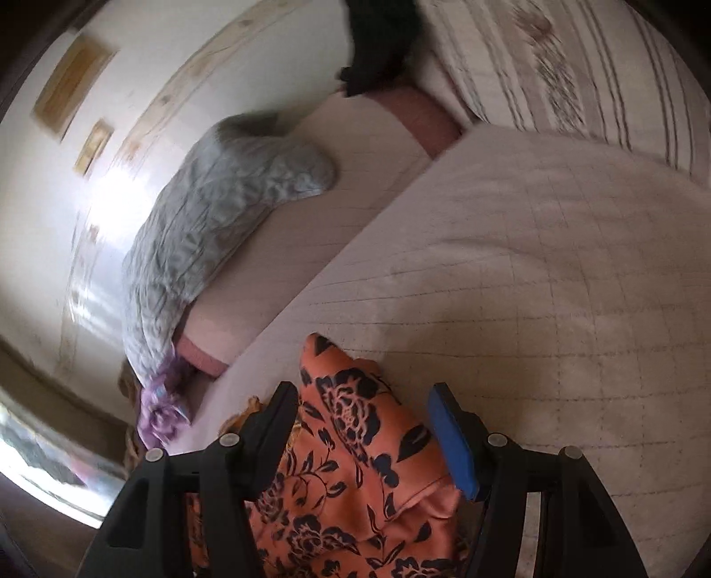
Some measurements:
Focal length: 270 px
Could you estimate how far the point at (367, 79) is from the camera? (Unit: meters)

About 0.330 m

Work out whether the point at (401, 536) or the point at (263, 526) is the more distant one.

The point at (263, 526)

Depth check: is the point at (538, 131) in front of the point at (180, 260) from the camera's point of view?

Yes

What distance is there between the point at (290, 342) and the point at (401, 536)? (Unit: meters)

About 0.322 m

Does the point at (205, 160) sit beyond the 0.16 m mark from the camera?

Yes

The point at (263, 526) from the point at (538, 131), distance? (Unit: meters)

About 0.651 m

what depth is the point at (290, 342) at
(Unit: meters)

About 0.408 m

